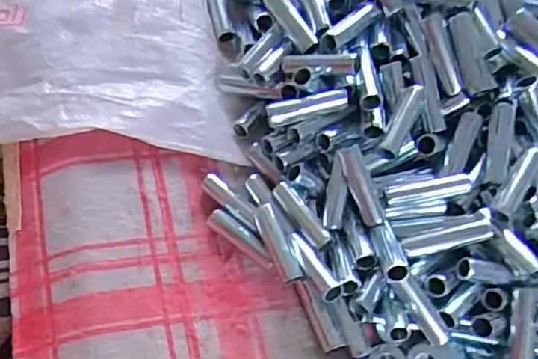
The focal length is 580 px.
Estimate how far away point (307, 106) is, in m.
0.307
